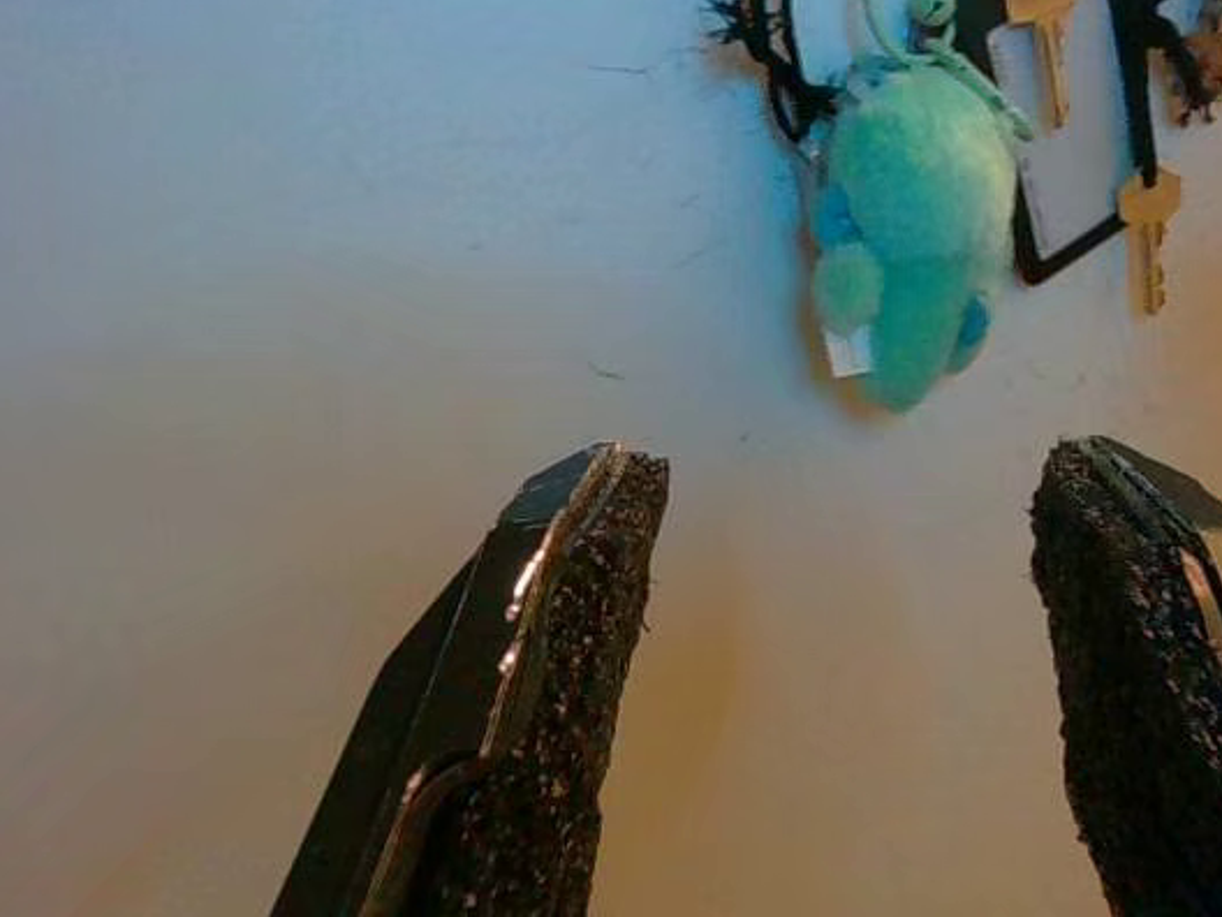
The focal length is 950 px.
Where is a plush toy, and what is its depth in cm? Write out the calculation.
Location: (913, 209)
Endpoints: (826, 147), (1014, 186)
Apparent size = √((1014 - 826)² + (186 - 147)²) = 192 px
True size ≈ 5.5 cm
Depth = focal length · true size / apparent size = 950 · 5.5 / 192 = 27.2 cm
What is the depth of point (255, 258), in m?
0.235
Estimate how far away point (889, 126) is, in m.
0.250
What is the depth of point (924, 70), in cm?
26.4
